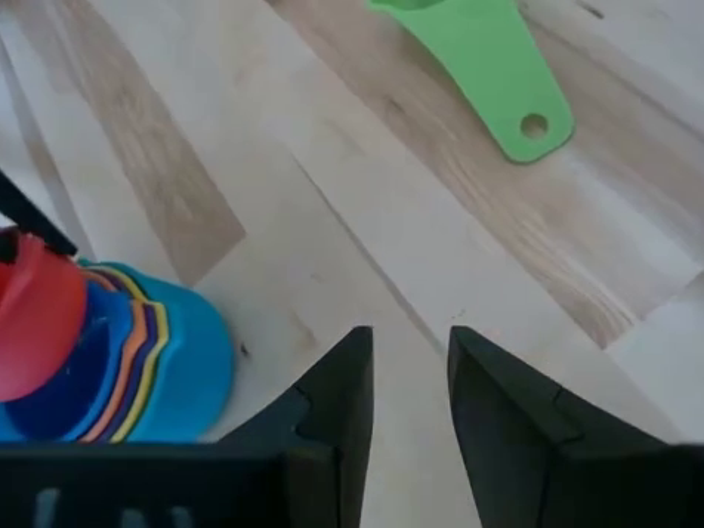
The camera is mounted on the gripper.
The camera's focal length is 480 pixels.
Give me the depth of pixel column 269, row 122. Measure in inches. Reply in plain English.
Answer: Judging by eye, pixel column 269, row 122 is 10.1 in from the camera.
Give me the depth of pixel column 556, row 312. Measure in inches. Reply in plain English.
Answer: Judging by eye, pixel column 556, row 312 is 6.9 in from the camera.
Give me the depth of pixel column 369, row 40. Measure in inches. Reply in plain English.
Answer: Judging by eye, pixel column 369, row 40 is 9.5 in from the camera.
